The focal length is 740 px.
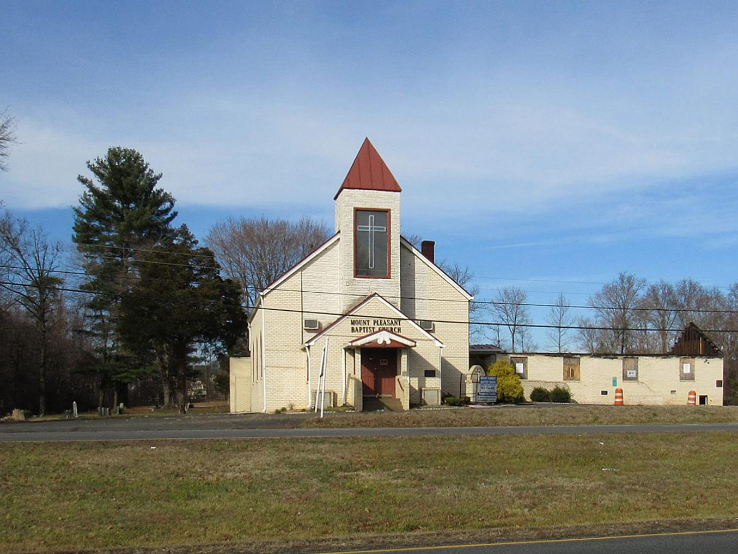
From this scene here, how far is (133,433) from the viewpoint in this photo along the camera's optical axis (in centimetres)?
2093

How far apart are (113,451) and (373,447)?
595 cm

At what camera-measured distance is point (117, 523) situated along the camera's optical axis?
11007 millimetres

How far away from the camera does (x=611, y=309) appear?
245ft

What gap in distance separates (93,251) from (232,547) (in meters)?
53.4

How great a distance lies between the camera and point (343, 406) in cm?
3119

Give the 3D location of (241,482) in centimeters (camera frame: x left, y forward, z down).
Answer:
(238, 1387, 383)

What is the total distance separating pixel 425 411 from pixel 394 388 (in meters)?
5.52

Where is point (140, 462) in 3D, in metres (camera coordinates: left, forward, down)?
(4.75, 15.57, 3.86)

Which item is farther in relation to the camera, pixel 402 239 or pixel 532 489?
pixel 402 239

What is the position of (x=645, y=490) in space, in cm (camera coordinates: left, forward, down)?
(-511, 1361, 395)

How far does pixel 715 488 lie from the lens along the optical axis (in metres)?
13.8

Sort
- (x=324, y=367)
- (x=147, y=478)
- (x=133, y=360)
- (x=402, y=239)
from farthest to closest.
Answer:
(x=133, y=360) → (x=402, y=239) → (x=324, y=367) → (x=147, y=478)

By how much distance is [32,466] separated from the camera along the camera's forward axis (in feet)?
49.6

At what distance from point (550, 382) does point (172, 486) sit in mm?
30519

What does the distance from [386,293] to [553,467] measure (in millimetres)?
19377

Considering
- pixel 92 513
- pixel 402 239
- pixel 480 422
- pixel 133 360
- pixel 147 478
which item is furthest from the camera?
pixel 133 360

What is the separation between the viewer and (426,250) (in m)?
40.9

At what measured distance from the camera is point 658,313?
241ft

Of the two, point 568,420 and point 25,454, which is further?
point 568,420

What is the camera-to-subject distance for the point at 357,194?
34.8 m

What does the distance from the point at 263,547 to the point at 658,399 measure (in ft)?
119

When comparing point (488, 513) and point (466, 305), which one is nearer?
point (488, 513)
